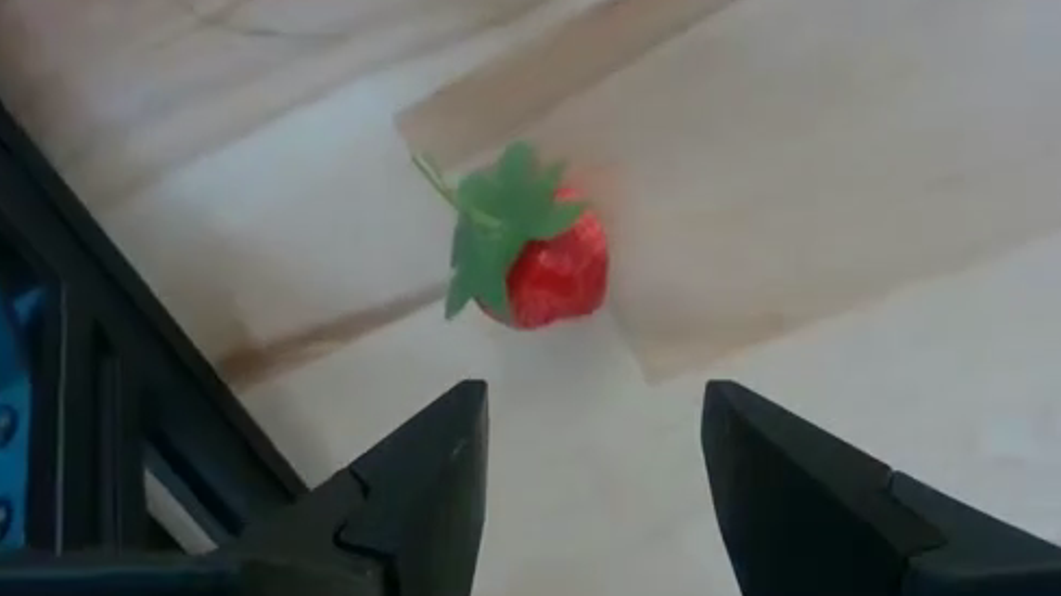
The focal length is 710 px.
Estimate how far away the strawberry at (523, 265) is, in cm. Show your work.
True span ≈ 4.0 cm
Edge pixels: (501, 155), (536, 329)
Span in the image = √((536 - 501)² + (329 - 155)²) = 177 px
Distance from the camera = focal length × true span / span in the image = 710 × 4.0 / 177 = 16.0 cm
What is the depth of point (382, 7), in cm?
14.7
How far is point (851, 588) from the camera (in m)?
0.07
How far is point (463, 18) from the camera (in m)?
0.15
